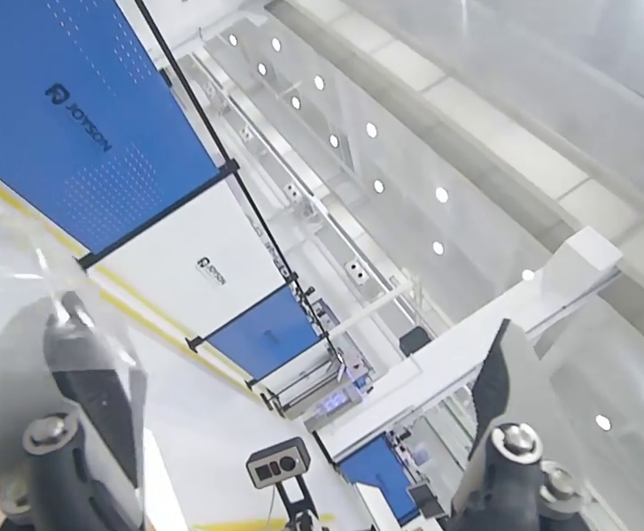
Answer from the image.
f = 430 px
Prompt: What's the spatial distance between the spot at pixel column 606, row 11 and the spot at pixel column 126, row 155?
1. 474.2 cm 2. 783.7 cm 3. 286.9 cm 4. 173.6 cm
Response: 1

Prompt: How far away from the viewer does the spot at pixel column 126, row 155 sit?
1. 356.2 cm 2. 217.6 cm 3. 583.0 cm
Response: 2

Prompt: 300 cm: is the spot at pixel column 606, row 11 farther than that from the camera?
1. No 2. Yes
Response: 2

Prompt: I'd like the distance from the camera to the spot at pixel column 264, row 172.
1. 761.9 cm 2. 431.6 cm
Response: 1

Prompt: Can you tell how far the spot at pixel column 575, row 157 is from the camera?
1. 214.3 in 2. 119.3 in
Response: 1

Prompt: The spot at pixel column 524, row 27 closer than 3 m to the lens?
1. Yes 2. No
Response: 2

